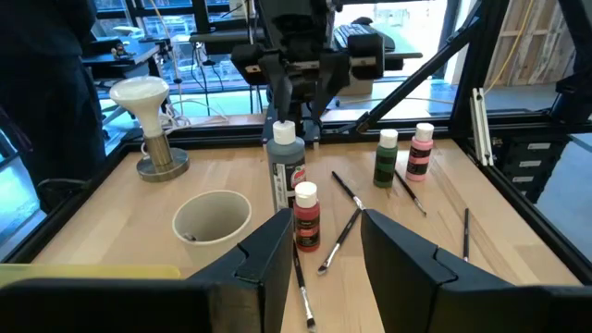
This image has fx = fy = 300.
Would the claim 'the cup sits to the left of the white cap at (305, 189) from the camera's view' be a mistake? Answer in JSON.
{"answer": "no"}
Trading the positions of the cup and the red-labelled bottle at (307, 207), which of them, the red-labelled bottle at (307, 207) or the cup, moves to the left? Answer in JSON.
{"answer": "the red-labelled bottle"}
